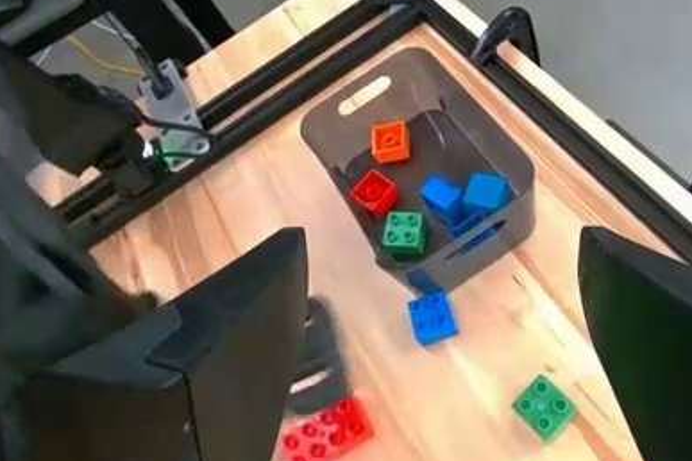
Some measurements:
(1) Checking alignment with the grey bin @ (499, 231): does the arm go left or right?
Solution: Right
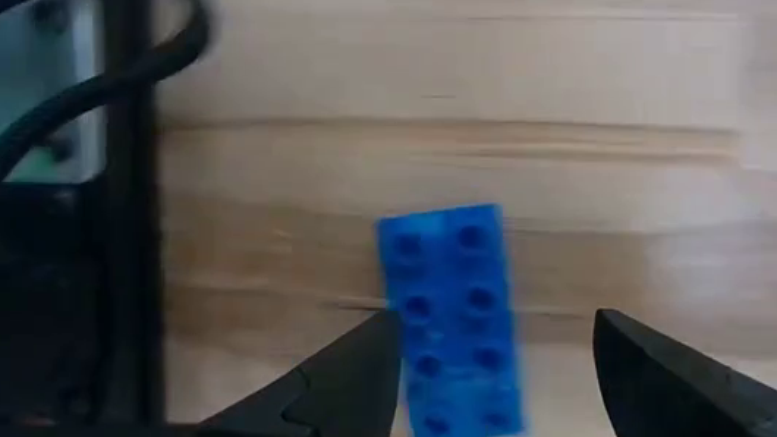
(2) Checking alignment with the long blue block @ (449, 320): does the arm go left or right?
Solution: Left
